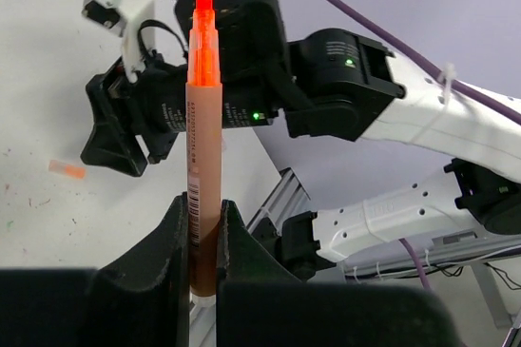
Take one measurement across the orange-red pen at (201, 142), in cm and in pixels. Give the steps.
Physical size ≈ 1.1 cm
Endpoints: (186, 142), (221, 142)
Size in pixels = 221 − 186 = 35 px
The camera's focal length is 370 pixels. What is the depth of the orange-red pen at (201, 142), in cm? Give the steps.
Depth = focal length × physical size / size in pixels = 370 × 1.1 / 35 = 11.6 cm
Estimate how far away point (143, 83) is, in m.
0.32
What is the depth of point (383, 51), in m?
0.30
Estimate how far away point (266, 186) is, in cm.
76.1
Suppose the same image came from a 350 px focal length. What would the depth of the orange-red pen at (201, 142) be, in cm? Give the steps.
Depth = focal length × physical size / size in pixels = 350 × 1.1 / 35 = 11.0 cm
